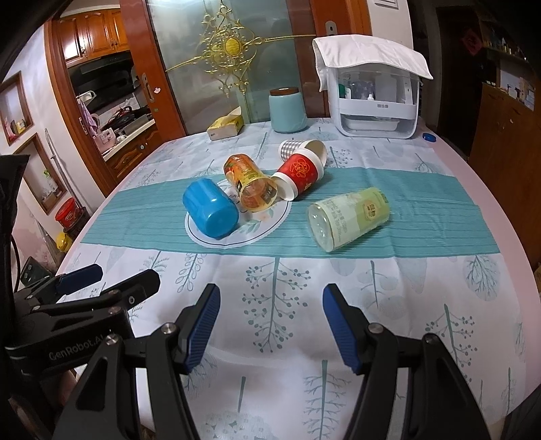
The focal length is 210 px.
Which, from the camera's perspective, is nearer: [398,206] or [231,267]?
[231,267]

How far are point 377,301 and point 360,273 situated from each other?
4.3cm

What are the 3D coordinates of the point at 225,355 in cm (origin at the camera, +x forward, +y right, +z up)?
(19.8, -5.1, -13.6)

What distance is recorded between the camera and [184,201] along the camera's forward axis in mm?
341

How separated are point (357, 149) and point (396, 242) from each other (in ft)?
0.960

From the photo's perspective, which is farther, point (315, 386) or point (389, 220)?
point (389, 220)

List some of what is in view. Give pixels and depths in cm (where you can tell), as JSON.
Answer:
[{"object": "pale green clear cup", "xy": [348, 218]}, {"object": "blue cup", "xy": [209, 208], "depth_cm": 29.3}, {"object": "grey checked cup", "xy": [297, 149], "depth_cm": 34.7}, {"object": "orange printed clear cup", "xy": [252, 184]}, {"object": "red paper cup", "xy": [299, 174], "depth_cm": 32.2}]

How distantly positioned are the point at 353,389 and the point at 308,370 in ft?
0.173

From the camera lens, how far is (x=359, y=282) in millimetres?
233

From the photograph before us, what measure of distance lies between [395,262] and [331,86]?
0.491 m

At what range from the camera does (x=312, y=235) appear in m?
0.296

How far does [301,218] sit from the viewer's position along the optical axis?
1.063ft

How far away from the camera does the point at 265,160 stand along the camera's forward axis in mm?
472

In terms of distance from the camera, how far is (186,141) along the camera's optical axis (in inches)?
28.24

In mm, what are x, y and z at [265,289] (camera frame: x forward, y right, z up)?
(250, -7, -70)

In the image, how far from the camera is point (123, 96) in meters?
1.437

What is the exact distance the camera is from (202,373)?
18.4 cm

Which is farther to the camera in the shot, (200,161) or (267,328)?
(200,161)
